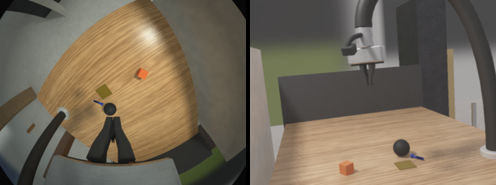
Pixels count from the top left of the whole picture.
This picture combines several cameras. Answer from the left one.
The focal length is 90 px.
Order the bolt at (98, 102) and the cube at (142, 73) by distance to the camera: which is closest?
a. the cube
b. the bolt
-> a. the cube
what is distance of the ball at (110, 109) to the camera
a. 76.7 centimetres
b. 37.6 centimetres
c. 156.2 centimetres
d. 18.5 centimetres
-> b. 37.6 centimetres
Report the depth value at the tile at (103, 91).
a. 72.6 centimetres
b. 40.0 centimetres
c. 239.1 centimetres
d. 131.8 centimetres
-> b. 40.0 centimetres
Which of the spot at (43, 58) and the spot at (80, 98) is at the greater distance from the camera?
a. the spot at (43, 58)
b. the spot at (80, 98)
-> a. the spot at (43, 58)
